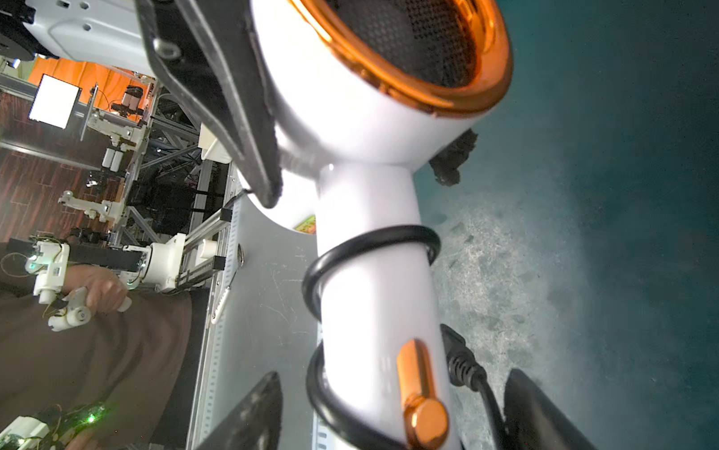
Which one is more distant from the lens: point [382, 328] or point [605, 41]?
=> Point [605, 41], by depth.
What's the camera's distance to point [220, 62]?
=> 0.081 m.
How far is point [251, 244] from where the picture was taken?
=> It's 0.671 m away.
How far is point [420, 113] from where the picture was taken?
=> Looks like 0.071 m.
